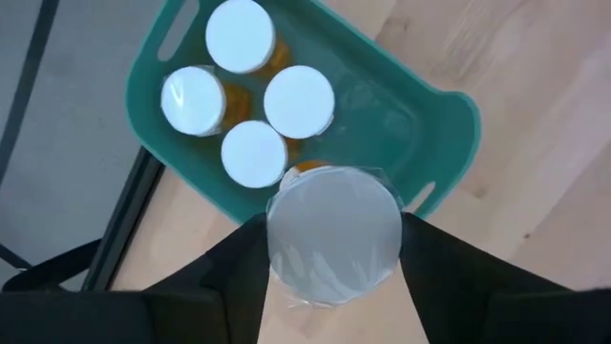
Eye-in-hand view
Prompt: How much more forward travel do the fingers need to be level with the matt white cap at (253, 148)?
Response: 9.7 centimeters

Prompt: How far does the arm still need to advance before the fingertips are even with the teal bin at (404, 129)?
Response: 15.0 centimeters

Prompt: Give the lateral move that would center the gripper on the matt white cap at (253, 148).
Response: Left by 4.6 centimeters

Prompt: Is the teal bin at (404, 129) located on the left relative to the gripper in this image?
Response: No

